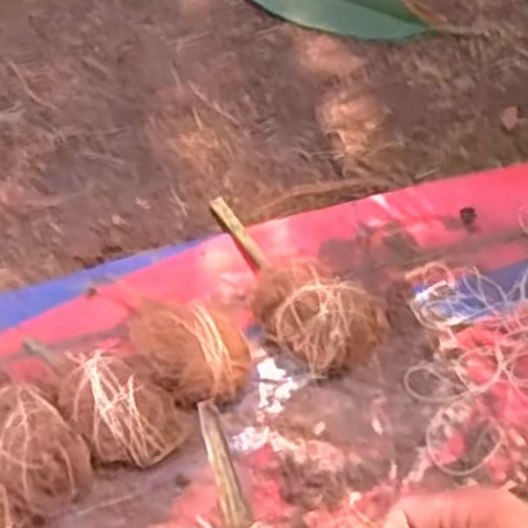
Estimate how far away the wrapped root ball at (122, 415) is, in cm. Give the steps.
Edges: (80, 352), (157, 464)
True span ≈ 11.0 cm
Apparent span = sqrt((157 - 80)^2 + (464 - 352)^2) = 136 px
Focal length ≈ 910 px
Distance = focal length * true span / apparent span = 910 * 11.0 / 136 = 73.6 cm
